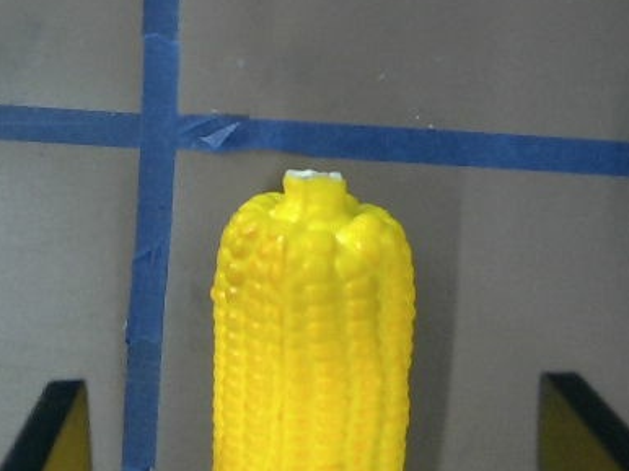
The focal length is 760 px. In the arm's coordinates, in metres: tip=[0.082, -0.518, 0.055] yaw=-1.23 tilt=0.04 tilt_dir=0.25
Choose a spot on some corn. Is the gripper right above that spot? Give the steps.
Corn: pixel (312, 292)
Going straight down, the gripper lands at: (306, 377)
Offset right in the picture ~ 0.002 m
Offset up in the picture ~ 0.020 m
Picture right, in the arm's axes = (cos(yaw), sin(yaw)) = (cos(-1.23), sin(-1.23)) = (0.334, -0.942)
Picture up, in the arm's axes = (-sin(yaw), cos(yaw)) = (0.942, 0.334)
Move = offset right * picture right + offset up * picture up = 0.002 * (0.334, -0.942) + 0.020 * (0.942, 0.334) = (0.020, 0.005) m
Goal = tip + move = (0.082, -0.518) + (0.020, 0.005) = (0.102, -0.513) m
Distance to move = sqrt(0.020**2 + 0.005**2) = 0.021 m
Lined up (within 0.02 m)? 0.021 >= 0.02, so no
